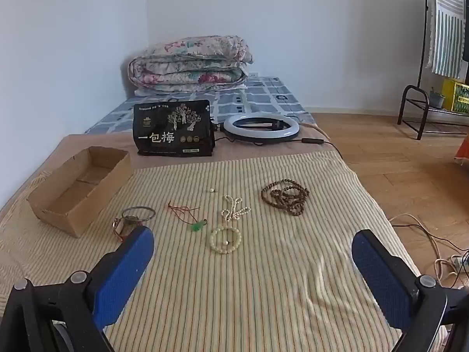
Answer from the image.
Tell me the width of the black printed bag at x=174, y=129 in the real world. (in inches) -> 6.1 inches
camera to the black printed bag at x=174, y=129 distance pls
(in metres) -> 0.644 metres
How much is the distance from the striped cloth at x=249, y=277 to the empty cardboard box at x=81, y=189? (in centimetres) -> 46.6 centimetres
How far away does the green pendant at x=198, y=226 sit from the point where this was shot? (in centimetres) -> 42.5 centimetres
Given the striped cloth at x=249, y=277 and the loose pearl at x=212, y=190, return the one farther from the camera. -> the loose pearl
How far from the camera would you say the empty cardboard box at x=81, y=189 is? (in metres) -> 0.494 metres
